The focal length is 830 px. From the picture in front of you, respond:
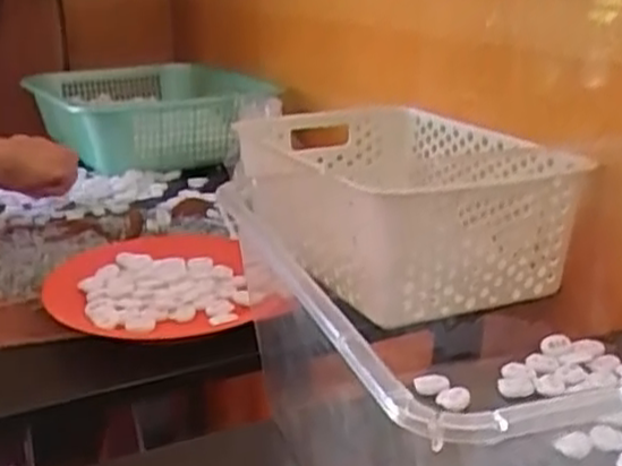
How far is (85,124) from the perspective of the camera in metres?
1.09

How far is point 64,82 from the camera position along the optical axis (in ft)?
4.28

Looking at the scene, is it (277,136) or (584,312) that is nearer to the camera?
(584,312)

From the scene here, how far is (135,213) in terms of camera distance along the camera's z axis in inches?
34.64

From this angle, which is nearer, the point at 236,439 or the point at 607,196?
the point at 236,439

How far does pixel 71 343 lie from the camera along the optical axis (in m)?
0.59

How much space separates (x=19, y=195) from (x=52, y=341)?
1.136 feet

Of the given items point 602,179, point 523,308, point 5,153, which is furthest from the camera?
point 5,153

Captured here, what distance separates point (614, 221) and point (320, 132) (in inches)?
12.91

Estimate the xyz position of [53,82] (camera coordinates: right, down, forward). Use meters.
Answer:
(-0.419, -0.246, 1.349)

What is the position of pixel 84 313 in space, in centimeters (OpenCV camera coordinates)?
(-17.3, 6.2, 63.2)

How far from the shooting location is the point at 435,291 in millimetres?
625

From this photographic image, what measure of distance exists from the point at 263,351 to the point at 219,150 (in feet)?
1.88

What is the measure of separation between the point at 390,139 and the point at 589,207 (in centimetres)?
29.1

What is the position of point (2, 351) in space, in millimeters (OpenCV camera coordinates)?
(-221, 85, 594)

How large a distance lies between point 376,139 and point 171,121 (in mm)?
328

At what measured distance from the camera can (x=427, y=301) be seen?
0.63m

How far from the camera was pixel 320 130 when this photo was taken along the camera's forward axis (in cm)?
86.4

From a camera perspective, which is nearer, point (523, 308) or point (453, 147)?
point (523, 308)

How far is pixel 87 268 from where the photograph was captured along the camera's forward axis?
0.68 m

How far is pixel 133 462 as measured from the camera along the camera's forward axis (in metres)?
0.46

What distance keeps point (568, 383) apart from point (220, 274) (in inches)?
11.65

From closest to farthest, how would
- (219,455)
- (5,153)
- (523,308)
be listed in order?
(219,455)
(523,308)
(5,153)
